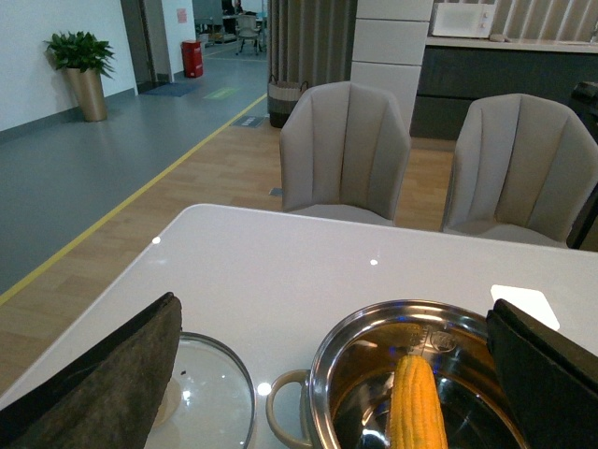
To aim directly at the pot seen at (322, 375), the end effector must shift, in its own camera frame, down.
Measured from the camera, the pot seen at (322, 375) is 33.6 centimeters away.
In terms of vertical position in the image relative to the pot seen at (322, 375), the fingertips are further up.
